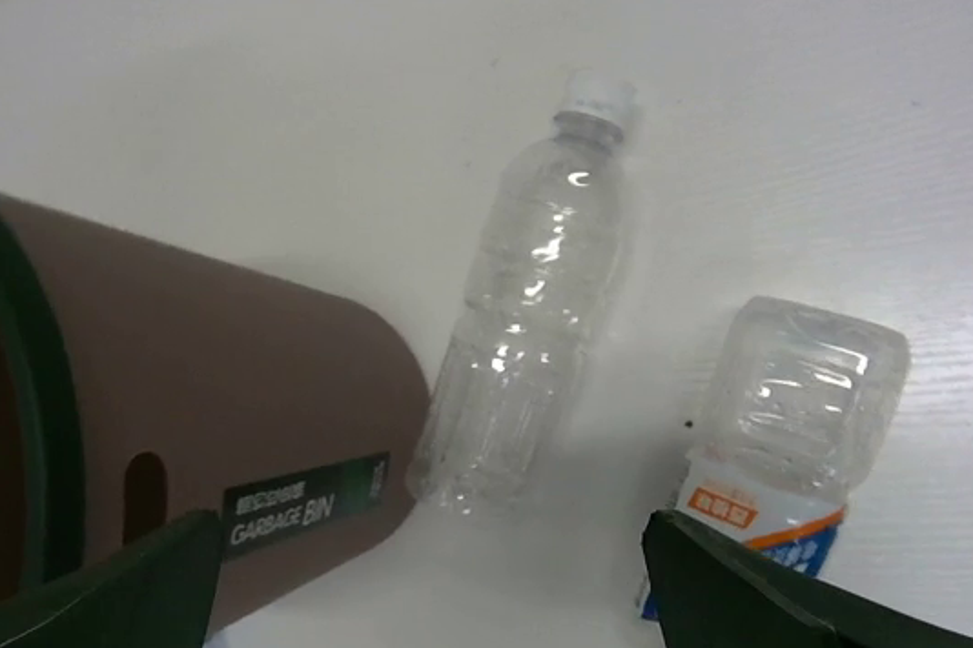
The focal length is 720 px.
Which way is the plain bottle at pixel [532, 330] from the fingertips, left or right, and how far? Reply in plain English.
=> Should be 0.045 meters right.
What lateral offset separates the labelled bottle at pixel [778, 439] from the gripper's fingertips? Reply in plain English.
=> It comes to 0.135 meters right.
What's the spacing between the jaw tips and the bin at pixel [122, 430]? Reply in plain English.
=> Close to 0.095 meters.
